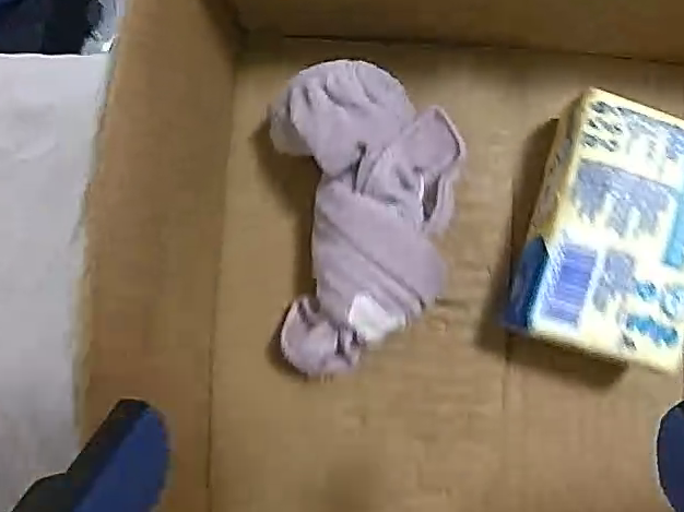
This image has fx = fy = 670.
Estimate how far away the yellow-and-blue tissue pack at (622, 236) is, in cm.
23.3
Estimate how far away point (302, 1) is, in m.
0.236
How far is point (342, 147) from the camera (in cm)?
21.7
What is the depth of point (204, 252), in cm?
23.3
